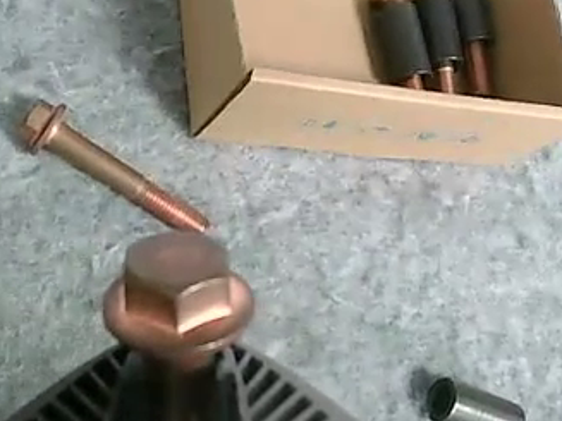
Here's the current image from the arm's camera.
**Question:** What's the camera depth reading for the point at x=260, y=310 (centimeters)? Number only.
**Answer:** 28.4

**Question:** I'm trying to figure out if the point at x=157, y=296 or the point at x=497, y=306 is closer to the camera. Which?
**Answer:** point at x=157, y=296

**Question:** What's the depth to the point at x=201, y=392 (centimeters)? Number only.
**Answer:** 11.2

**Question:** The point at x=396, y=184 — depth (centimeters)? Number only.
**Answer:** 33.4

